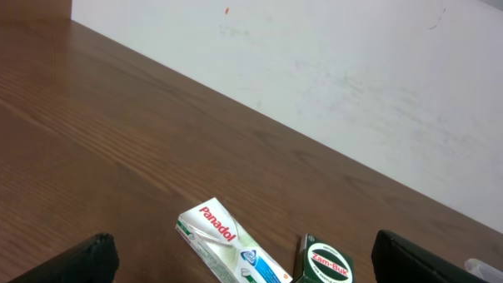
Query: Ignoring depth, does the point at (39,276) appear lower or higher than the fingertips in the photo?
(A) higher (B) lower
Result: B
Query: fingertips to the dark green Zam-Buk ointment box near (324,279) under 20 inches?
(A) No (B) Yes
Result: B
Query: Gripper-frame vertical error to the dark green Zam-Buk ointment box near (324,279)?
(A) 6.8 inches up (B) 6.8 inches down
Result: B
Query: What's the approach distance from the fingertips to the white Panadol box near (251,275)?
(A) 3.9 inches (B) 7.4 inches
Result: A
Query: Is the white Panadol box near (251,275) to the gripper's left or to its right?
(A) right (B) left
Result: A
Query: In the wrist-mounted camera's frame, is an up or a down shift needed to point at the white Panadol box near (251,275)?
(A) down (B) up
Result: A
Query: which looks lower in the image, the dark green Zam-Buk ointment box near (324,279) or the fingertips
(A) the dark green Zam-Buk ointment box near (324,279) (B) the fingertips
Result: A
